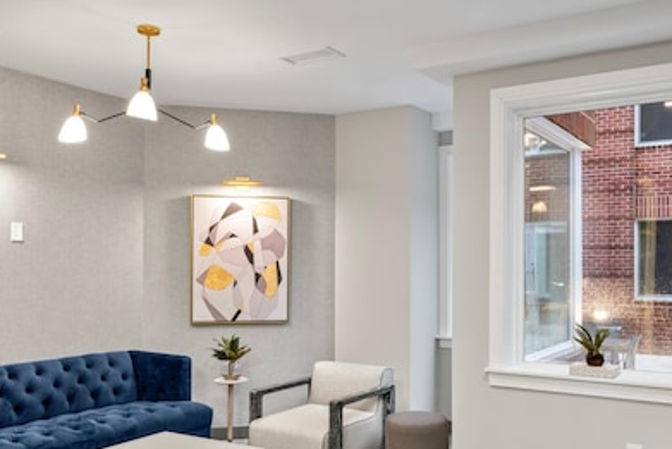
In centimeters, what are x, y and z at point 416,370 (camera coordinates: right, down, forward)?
(65, 118, 517)

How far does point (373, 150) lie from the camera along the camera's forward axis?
17.8ft

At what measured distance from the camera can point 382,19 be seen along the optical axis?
351 centimetres

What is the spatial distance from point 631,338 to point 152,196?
12.0ft

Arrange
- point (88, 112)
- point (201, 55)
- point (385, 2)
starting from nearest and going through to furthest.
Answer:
point (385, 2) → point (201, 55) → point (88, 112)

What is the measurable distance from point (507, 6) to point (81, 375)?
358cm

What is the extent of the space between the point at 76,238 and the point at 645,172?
3777mm

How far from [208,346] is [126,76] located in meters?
2.11

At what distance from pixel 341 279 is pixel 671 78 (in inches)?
120

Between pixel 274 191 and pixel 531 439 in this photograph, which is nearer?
pixel 531 439

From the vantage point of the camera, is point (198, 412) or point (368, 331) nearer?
point (198, 412)

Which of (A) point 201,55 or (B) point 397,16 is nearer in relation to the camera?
(B) point 397,16

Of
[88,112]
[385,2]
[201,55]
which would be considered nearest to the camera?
[385,2]

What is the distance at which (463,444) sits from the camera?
12.4 ft

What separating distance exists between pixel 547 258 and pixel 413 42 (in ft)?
4.95

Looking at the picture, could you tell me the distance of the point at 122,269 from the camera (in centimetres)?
504

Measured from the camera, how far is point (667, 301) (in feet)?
11.2

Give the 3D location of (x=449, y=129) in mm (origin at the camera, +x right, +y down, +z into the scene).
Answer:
(972, -799, 5585)

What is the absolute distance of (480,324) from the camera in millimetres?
3791

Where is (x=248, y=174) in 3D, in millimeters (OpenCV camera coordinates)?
(-707, -399, 5425)

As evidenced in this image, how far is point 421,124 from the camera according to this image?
5.43 metres

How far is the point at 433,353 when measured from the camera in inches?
215

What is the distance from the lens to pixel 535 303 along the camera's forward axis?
153 inches
